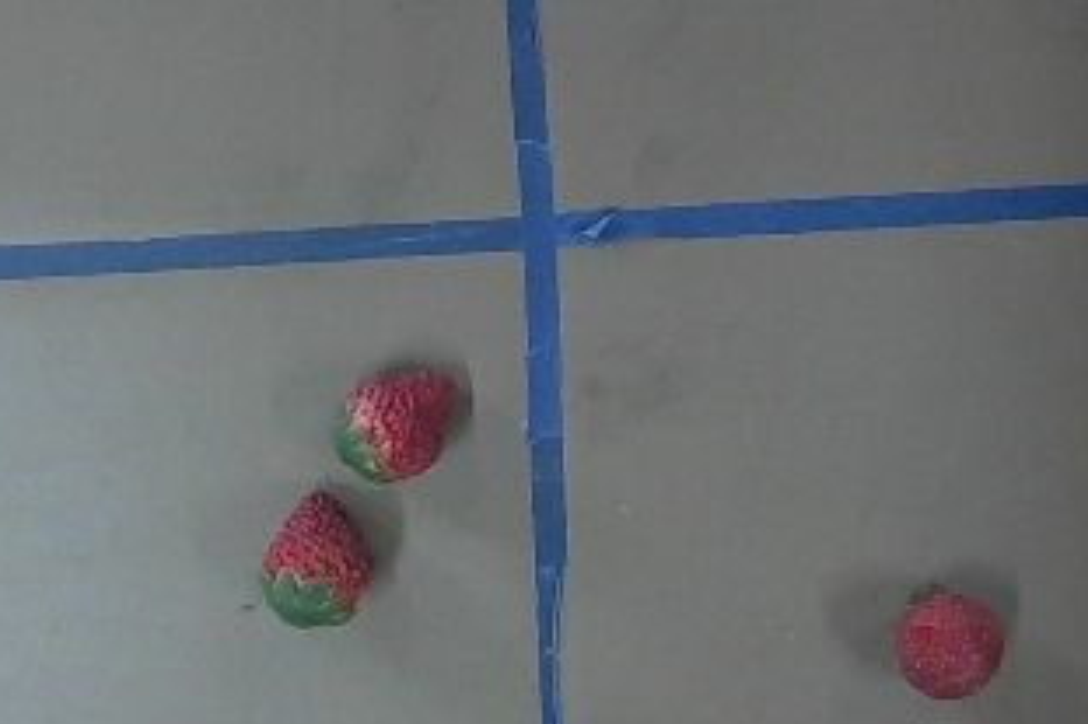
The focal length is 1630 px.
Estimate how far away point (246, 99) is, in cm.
47.4
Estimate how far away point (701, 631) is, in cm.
49.6
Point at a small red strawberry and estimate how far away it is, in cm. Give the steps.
Pixel: (320, 554)
Opposite edges: (290, 621), (345, 512)
Span in the image = √((345 − 290)² + (621 − 512)²) = 122 px
Physical span ≈ 3.6 cm
Distance from the camera = focal length × physical span ÷ span in the image = 1630 × 3.6 ÷ 122 = 48.1 cm
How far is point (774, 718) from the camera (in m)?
0.500
